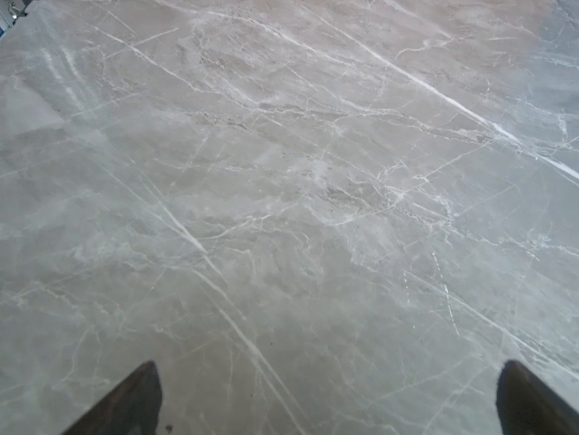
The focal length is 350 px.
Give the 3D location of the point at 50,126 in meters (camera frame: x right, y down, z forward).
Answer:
(-0.158, -0.058, 0.252)

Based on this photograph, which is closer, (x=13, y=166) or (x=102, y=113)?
(x=13, y=166)

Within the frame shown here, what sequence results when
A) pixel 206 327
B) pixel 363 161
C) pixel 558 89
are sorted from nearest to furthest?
1. pixel 206 327
2. pixel 363 161
3. pixel 558 89

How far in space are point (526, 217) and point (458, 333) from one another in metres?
0.084

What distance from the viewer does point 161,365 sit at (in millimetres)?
167

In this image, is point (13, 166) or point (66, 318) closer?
point (66, 318)

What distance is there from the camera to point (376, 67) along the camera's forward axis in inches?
10.64

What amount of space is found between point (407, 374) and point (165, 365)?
0.107 metres

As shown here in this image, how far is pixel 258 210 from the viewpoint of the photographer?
205mm

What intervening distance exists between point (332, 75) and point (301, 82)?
26mm

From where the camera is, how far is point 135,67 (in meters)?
0.283

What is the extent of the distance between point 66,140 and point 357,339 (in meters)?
0.218

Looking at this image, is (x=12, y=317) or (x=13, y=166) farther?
(x=13, y=166)

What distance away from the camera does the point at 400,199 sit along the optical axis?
202mm

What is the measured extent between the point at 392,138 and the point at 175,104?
0.157m

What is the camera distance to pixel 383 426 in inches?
5.78

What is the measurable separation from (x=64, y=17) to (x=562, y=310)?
43.1cm

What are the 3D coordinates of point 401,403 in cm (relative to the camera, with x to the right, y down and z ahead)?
(4.8, 7.3, 15.0)

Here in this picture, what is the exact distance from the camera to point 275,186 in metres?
0.213

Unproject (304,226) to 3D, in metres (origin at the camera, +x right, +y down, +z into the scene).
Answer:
(0.009, 0.004, 0.198)

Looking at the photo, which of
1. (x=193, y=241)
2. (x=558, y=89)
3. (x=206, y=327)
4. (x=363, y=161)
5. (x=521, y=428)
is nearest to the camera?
(x=521, y=428)

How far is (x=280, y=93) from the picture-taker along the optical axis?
258 mm

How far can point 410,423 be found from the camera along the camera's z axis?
0.146 meters
